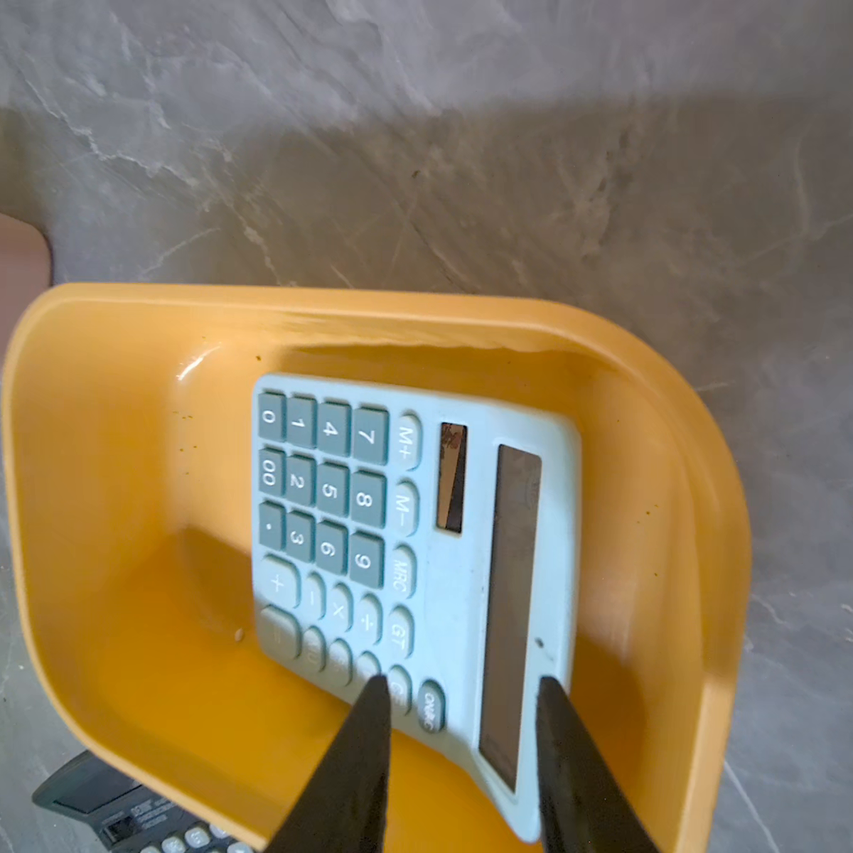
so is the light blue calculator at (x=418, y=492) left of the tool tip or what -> Yes
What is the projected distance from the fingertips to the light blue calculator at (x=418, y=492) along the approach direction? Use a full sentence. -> Ignoring sideways offset, the light blue calculator at (x=418, y=492) is ahead of the fingertips along the gripper's axis by 7.1 centimeters.
